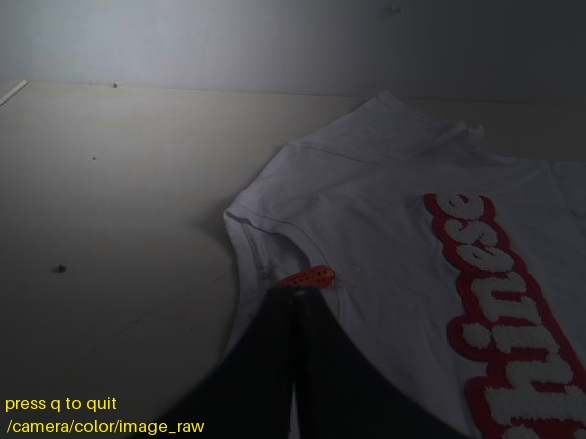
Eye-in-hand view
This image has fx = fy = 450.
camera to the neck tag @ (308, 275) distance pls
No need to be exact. 34 cm
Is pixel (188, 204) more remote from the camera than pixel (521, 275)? Yes
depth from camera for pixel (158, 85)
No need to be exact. 66 cm
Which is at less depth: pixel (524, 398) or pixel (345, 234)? Pixel (524, 398)
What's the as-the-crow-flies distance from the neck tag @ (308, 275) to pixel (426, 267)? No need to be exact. 11 cm
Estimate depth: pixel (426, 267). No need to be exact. 38 cm
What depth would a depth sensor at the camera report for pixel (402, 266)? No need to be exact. 38 cm
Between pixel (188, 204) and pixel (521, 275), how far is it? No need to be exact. 30 cm
